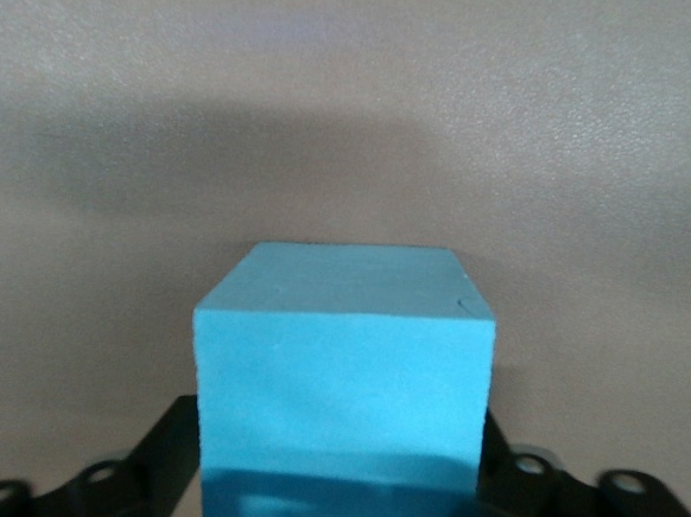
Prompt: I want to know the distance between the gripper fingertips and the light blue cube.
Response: 78mm

